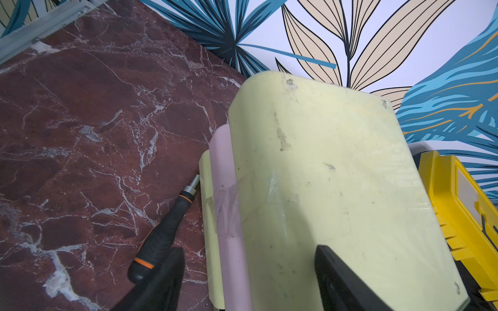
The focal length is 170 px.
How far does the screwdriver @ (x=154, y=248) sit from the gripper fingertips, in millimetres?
191
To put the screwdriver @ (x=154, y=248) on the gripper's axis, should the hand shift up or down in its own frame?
down
